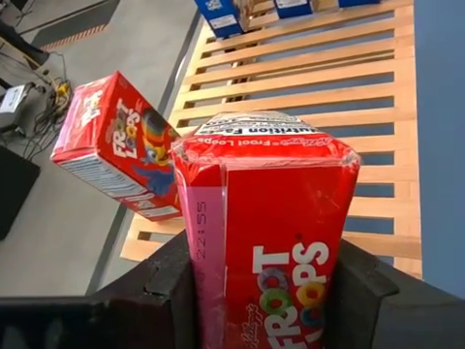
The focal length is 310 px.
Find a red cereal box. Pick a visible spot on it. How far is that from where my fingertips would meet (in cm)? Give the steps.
Where the fingertips would meet: at (253, 232), depth ≈ 11.0 cm
Red cereal box: at (270, 243), depth ≈ 7.1 cm
Ahead = object depth − fingertip depth = 7.1 − 11.0 = -3.9 cm
Right of the fingertips ≈ 0.0 cm
Down from the fingertips ≈ -0.4 cm
Straight-line distance = √(ahead² + right² + down²) = √((-3.9)² + 0.0² + (-0.4)²) = 3.9 cm
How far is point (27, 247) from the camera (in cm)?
206.6
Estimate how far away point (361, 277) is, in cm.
6.5
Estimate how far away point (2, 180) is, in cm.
213.8
